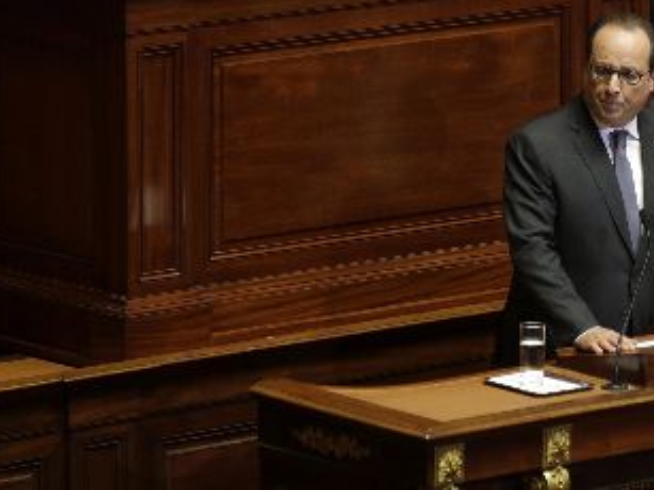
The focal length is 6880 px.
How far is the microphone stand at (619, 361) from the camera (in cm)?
1397.7
